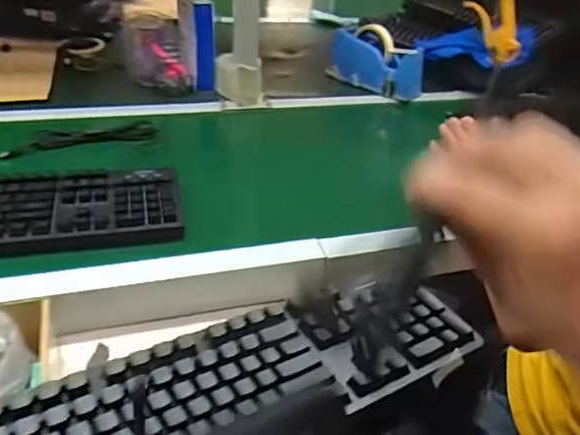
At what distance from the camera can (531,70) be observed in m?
1.16

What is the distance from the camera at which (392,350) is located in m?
0.48

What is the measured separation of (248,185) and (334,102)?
24.6cm

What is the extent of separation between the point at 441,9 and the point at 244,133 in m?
0.59

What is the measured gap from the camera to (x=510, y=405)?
31.12 inches

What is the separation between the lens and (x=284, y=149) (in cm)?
115.7

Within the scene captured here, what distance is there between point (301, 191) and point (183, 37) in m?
0.38

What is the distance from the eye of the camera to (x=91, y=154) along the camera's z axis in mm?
861

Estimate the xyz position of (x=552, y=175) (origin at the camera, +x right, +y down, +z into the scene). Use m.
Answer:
(0.102, -0.016, 0.211)

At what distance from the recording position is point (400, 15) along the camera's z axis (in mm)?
1414

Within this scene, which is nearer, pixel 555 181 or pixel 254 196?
pixel 555 181

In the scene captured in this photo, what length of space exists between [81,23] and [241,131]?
17.84 inches

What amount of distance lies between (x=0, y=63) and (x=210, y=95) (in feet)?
1.41

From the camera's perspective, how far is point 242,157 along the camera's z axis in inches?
45.53

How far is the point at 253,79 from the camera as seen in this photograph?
102.8 cm

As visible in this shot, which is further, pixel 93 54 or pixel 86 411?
pixel 93 54

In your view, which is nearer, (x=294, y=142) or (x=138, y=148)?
(x=138, y=148)

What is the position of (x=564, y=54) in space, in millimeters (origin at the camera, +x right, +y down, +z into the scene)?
(565, -336, 1120)

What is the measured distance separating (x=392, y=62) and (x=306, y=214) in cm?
35.5

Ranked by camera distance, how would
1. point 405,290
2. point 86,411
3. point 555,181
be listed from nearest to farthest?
1. point 555,181
2. point 86,411
3. point 405,290

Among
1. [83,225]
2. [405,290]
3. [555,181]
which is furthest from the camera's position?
[83,225]

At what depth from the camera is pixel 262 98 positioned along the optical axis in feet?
3.48

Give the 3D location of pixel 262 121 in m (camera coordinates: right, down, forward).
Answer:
(-0.056, -0.194, 1.136)
